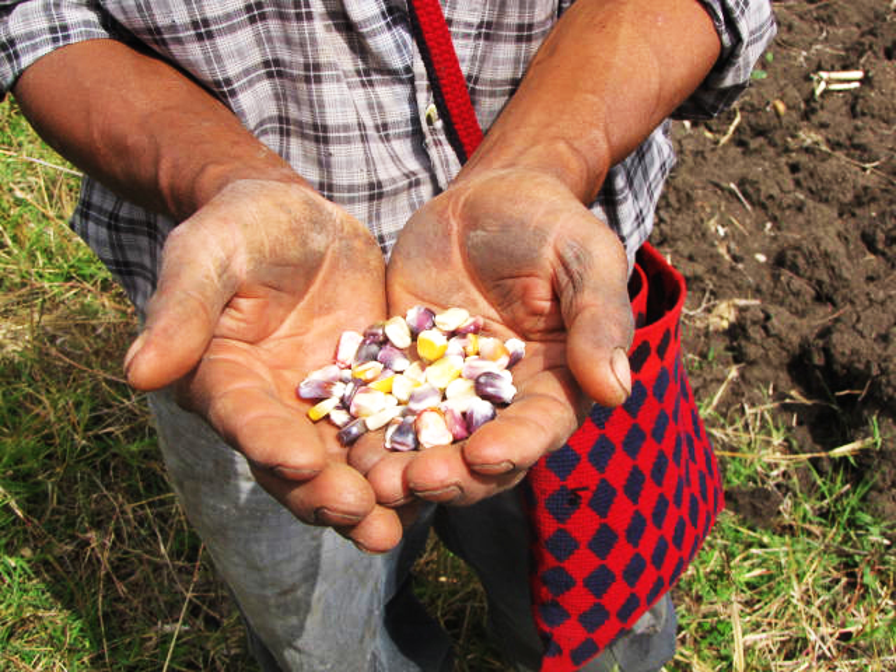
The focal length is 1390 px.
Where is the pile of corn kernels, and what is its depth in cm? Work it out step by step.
Location: (415, 378)
Opposite edges: (300, 398), (524, 353)
Apparent size = sqrt((524 - 300)^2 + (398 - 353)^2) = 228 px
True size: about 10.0 cm
Distance = focal length * true size / apparent size = 1390 * 10.0 / 228 = 61.0 cm
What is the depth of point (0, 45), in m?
0.582
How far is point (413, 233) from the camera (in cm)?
60.2
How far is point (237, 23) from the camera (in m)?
0.569
